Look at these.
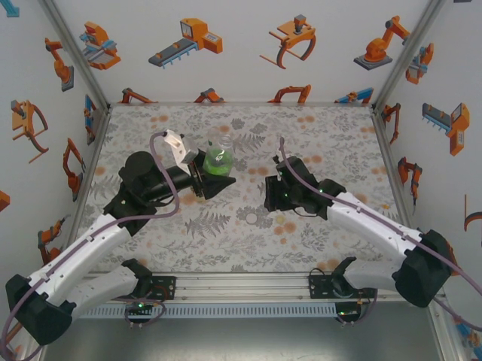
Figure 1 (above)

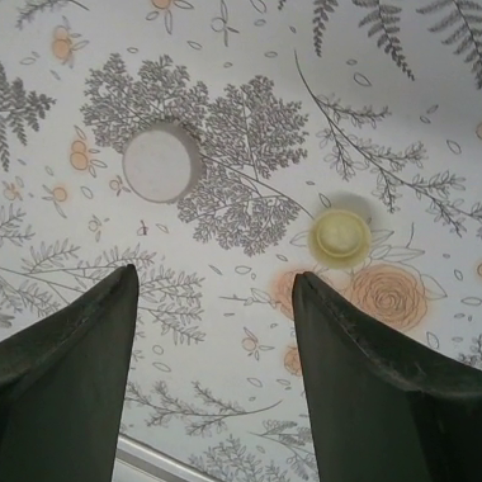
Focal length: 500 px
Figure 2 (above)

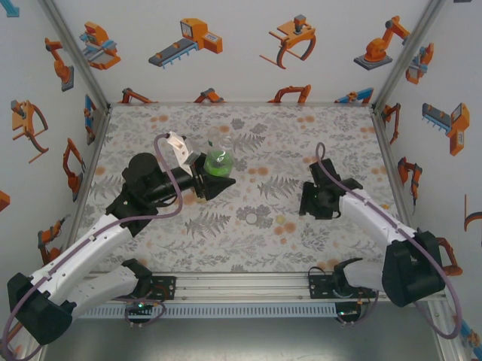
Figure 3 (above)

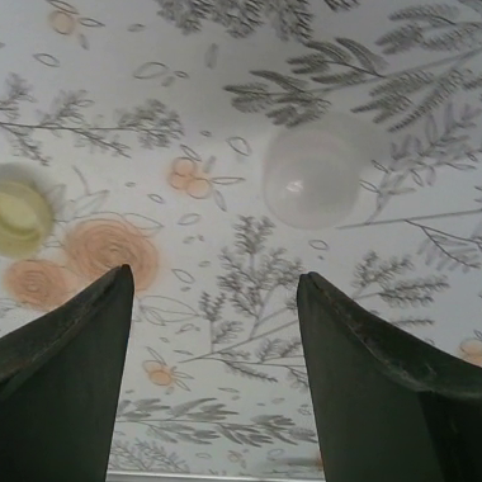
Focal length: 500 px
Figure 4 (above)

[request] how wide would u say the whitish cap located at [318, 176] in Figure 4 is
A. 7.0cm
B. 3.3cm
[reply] B
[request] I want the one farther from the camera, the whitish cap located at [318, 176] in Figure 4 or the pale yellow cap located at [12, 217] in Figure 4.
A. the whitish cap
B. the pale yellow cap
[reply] B
